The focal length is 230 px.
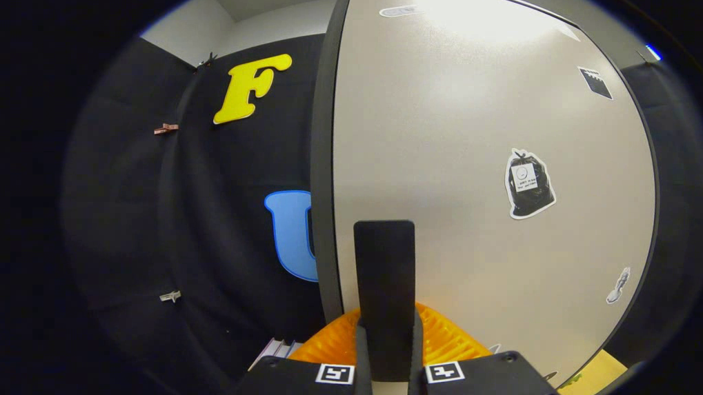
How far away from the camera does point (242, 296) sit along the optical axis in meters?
0.622

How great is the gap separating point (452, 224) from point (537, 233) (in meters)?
0.069

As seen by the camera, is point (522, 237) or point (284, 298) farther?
point (284, 298)

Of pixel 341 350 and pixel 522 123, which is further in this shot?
pixel 522 123

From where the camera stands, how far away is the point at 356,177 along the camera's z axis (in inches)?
5.64

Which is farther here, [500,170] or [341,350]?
[500,170]

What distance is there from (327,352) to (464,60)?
0.235 meters

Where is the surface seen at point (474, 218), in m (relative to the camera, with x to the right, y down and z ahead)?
(0.079, 0.015, 0.129)

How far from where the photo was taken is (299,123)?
65.0 centimetres

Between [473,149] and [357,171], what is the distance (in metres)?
0.078

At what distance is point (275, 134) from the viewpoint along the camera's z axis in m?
0.649

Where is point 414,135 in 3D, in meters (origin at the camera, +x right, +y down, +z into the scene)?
(0.039, -0.047, 0.137)

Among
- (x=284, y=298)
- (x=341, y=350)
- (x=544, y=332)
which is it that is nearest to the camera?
(x=341, y=350)

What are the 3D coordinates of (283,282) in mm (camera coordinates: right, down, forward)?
(-218, 291, 624)

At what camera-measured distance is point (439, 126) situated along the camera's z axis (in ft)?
0.440

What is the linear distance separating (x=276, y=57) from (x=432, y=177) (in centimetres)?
87.3

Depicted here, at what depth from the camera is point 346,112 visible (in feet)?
0.479

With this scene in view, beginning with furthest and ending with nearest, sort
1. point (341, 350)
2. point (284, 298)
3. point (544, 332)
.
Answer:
point (284, 298)
point (544, 332)
point (341, 350)

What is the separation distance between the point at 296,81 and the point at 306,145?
27.8cm

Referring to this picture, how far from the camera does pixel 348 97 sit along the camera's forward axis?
0.480ft

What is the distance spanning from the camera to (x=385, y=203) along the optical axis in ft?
0.457

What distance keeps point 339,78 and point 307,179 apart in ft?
1.675

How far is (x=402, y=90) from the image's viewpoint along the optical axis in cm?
13.9
